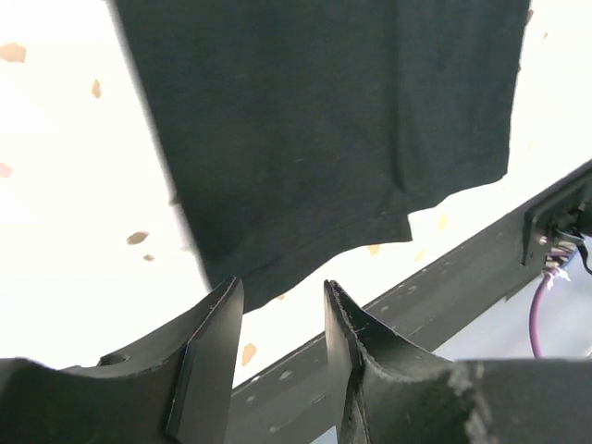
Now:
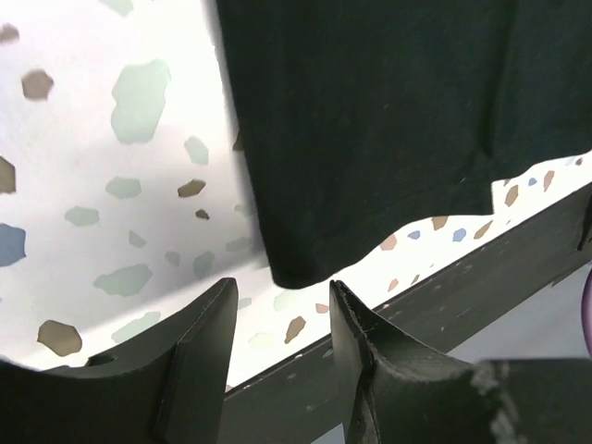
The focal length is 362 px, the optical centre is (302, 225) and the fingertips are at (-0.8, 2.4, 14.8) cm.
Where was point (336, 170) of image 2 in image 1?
[262, 214]
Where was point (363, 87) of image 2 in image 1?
[275, 147]
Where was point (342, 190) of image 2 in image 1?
[270, 229]
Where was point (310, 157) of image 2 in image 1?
[237, 205]
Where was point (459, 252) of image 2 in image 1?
[400, 275]
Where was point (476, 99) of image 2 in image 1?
[382, 146]
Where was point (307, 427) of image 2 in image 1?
out of view
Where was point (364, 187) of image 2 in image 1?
[290, 226]
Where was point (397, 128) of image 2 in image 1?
[312, 175]
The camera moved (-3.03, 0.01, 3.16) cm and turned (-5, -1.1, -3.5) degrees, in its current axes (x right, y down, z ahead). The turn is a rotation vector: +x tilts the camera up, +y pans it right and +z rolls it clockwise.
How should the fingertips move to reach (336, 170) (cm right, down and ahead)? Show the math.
In image 1: (262, 214)
Lens distortion: small
Without the rotation = (262, 214) rotated by (5, 1.1, 3.5) degrees = (270, 180)
Shift in x = 270 - 336 = -66 px
Pixels from centre = 270 - 302 = -32 px
Depth = (focal length * move right - pixels from centre * move ahead) / shift = (362 * (-3.03) - (-32) * 3.16) / (-66) = (-1096.86 - (-101.12)) / (-66) = -995.74 / (-66) = 15.1 cm
Right of the camera = (x - centre x) * depth / focal length = (336 - 302) * 15.1 / 362 = 1.4 cm
Down from the camera = (y - centre y) * depth / focal length = (170 - 225) * 15.1 / 362 = -2.3 cm
Offset = (right, down, depth) - fingertips = (1.4, -2.3, 15.1) - (-0.8, 2.4, 14.8) = (2.2, -4.7, 0.3) cm
Would closing now pinch that exact spot? no
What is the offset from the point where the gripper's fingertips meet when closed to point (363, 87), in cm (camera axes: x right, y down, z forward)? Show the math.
In image 1: (275, 147)
Lens distortion: small
Without the rotation = (275, 147) rotated by (5, 1.1, 3.5) degrees = (287, 112)
Shift in x = 287 - 363 = -76 px
Pixels from centre = 287 - 302 = -15 px
Depth = (focal length * move right - pixels from centre * move ahead) / shift = (362 * (-3.03) - (-15) * 3.16) / (-76) = (-1096.86 - (-47.4)) / (-76) = -1049.46 / (-76) = 13.8 cm
Right of the camera = (x - centre x) * depth / focal length = (363 - 302) * 13.8 / 362 = 2.3 cm
Down from the camera = (y - centre y) * depth / focal length = (87 - 225) * 13.8 / 362 = -5.3 cm
Offset = (right, down, depth) - fingertips = (2.3, -5.3, 13.8) - (-0.8, 2.4, 14.8) = (3.1, -7.7, -1.0) cm
Would closing now pinch that exact spot? no
